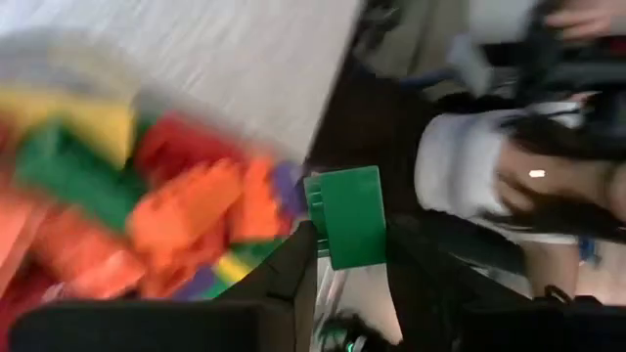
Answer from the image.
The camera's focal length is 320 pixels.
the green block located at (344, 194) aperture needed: 0.022 m
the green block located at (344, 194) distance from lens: 0.101 m
